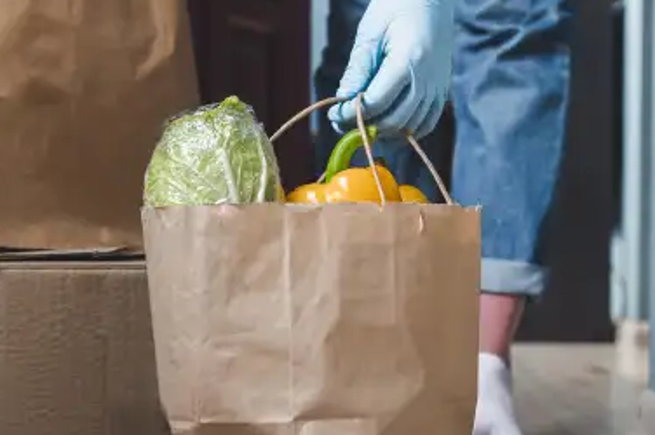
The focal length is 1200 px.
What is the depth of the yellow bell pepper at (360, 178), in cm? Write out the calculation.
Endpoints: (286, 199), (428, 198)
Real span ~ 12.9 cm
Span in the image = sqrt((428 - 286)**2 + (199 - 198)**2) = 142 px
Depth = focal length * real span / span in the image = 1200 * 12.9 / 142 = 109.0 cm
